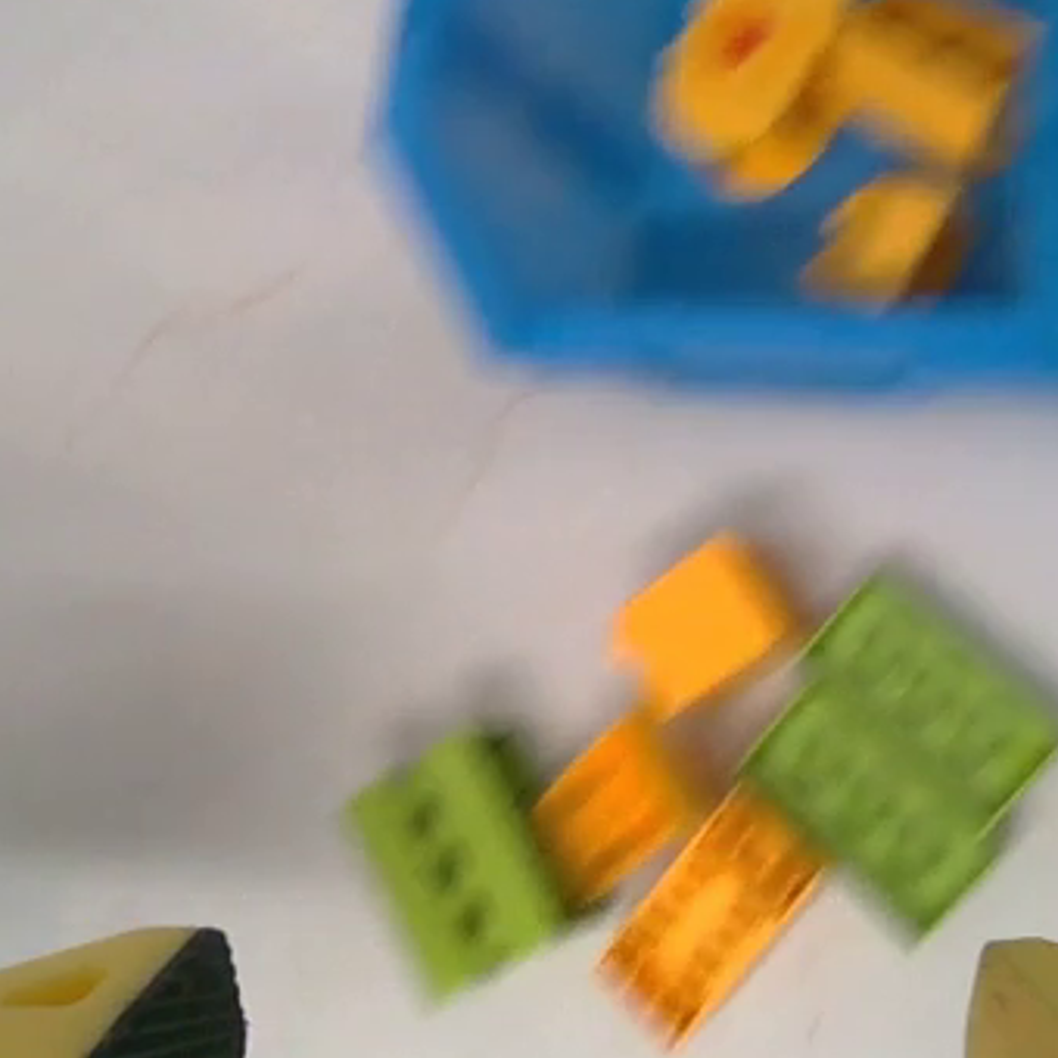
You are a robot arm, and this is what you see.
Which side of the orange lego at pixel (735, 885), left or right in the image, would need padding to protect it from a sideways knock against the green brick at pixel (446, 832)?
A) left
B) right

A

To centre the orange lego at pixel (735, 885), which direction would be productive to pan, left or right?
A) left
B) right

B

